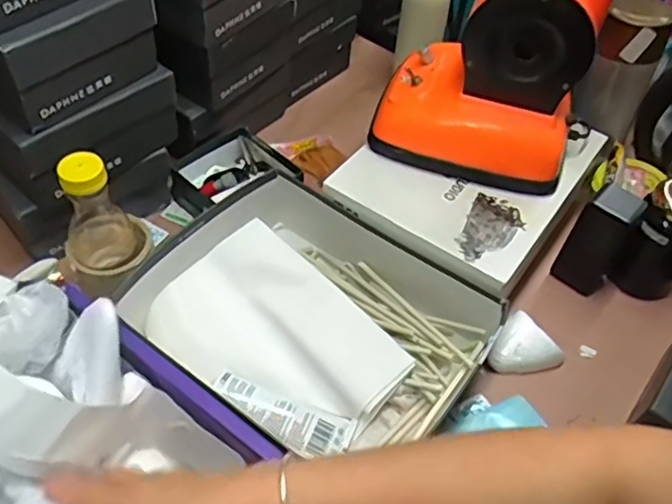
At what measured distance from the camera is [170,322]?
0.657 metres

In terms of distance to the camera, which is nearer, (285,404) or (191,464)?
(191,464)

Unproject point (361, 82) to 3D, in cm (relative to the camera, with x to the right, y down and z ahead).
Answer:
(4.0, -26.7, 101.0)

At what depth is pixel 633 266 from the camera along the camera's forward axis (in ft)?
2.477

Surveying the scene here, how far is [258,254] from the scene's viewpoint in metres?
0.683

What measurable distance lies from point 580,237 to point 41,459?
600 millimetres

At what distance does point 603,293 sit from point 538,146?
211 mm

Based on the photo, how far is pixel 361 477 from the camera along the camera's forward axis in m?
0.372

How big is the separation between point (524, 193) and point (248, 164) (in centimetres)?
34.3

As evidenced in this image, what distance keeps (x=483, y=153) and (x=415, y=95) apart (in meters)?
0.103

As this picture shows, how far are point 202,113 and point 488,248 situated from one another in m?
0.382

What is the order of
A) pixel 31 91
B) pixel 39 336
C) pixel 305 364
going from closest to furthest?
pixel 39 336 → pixel 31 91 → pixel 305 364

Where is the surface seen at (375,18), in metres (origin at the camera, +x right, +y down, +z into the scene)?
(0.081, -0.480, 1.317)

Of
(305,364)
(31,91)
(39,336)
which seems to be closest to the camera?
(39,336)

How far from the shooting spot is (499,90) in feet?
2.241

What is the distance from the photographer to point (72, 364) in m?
0.477

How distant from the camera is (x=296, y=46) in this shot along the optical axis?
871 millimetres

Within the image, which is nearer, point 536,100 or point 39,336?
point 39,336

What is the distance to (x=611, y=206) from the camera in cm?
68.7

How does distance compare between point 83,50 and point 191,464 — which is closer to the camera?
point 191,464

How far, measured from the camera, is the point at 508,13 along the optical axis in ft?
2.047

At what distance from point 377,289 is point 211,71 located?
0.315 meters

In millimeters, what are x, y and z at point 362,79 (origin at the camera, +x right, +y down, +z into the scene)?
(42, -272, 1010)
